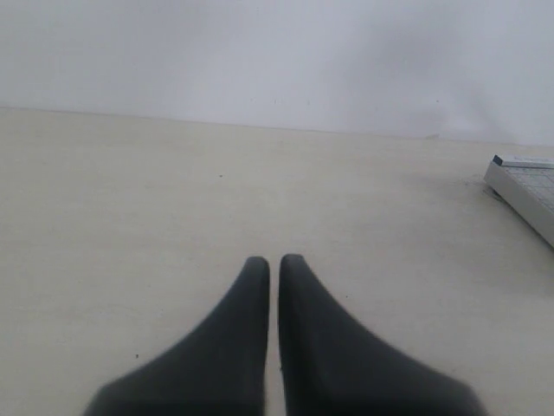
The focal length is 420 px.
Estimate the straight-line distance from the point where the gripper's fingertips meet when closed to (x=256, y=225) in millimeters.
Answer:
326

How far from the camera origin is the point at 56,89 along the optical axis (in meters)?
0.615

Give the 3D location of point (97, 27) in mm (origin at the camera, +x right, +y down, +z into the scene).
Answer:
(-236, -214, 572)

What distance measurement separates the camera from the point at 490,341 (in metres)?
0.351

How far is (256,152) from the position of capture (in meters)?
0.591

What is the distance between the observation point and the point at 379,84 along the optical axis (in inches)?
25.63

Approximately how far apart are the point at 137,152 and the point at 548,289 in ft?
1.586

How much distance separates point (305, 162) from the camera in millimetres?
584

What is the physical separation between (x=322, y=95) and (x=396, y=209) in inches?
9.18

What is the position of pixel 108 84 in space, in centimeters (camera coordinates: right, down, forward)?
(-24.0, -15.0, 61.7)

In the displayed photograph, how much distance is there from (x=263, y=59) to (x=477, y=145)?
0.386 meters

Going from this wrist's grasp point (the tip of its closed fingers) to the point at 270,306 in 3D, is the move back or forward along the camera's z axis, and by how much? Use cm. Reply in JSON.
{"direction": "back", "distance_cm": 2.1}

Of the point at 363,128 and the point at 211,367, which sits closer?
the point at 211,367

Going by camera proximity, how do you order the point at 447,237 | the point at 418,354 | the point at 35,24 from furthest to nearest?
1. the point at 35,24
2. the point at 447,237
3. the point at 418,354

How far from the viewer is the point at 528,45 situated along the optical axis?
2.072ft

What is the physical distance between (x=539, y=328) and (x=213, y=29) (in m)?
0.509

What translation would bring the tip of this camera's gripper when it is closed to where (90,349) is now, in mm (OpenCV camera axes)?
(-129, 79, 178)

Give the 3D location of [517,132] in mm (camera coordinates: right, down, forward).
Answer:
(403, -94, 718)

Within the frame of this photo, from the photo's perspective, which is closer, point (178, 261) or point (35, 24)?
point (178, 261)

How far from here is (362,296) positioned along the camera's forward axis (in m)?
0.376

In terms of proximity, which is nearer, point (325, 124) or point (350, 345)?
point (350, 345)

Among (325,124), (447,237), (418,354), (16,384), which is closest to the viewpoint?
(16,384)

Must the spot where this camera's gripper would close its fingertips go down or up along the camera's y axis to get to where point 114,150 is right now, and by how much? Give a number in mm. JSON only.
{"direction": "up", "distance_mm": 81}

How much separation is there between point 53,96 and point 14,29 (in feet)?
0.321

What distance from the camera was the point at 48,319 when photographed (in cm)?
31.4

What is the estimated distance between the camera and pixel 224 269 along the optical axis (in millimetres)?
383

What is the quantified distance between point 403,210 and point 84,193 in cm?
36.0
